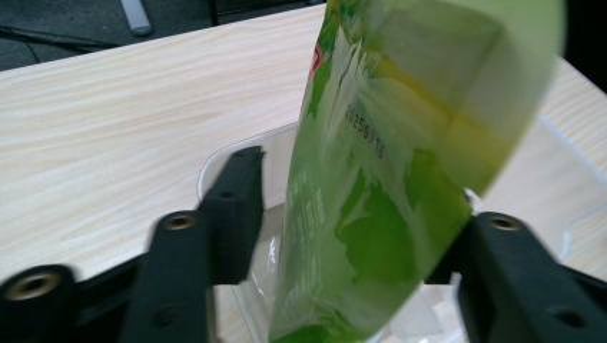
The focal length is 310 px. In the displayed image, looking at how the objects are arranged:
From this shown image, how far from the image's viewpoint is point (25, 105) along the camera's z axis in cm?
26.7

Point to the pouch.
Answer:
(401, 177)

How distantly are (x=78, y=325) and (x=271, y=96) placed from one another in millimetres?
272

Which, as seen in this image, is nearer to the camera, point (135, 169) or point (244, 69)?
point (135, 169)

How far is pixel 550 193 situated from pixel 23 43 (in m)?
1.56

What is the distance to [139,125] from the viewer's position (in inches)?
10.78

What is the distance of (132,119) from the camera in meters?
0.28

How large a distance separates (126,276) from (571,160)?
0.26 metres

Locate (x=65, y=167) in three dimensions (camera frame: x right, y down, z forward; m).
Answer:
(-0.190, -0.003, 0.245)

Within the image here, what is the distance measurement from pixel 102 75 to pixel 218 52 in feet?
0.37

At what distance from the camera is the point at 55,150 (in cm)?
25.1

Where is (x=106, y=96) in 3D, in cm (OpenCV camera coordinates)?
(-18.1, -6.9, 28.3)

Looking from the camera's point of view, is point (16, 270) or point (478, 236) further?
point (16, 270)

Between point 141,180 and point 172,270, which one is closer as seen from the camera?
point 172,270

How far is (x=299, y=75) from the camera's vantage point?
1.088 ft

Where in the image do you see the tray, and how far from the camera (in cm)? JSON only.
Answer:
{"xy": [277, 169], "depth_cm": 21.0}

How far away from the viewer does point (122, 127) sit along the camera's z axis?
0.27 m

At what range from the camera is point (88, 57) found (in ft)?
0.99

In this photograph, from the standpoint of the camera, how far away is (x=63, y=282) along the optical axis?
6.3cm
